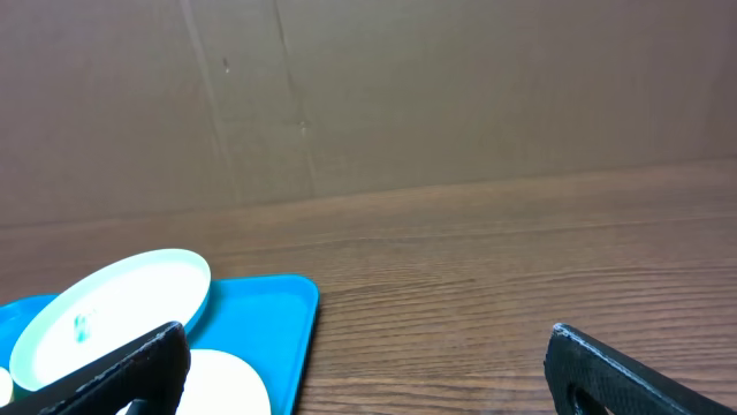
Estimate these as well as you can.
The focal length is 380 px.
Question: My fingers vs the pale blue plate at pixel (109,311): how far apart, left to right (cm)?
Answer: 28.8 centimetres to the left

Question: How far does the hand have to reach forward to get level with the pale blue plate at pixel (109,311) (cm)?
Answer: 25.5 centimetres

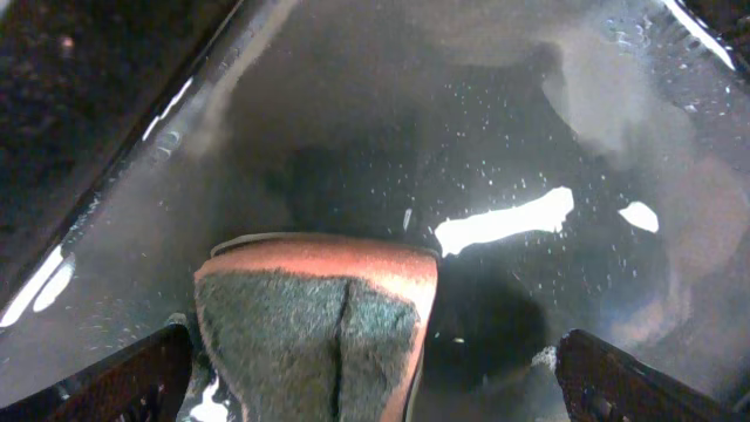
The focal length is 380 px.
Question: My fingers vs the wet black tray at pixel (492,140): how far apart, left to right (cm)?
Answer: 3.1 centimetres to the right

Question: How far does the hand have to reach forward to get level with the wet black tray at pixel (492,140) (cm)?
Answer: 2.5 centimetres

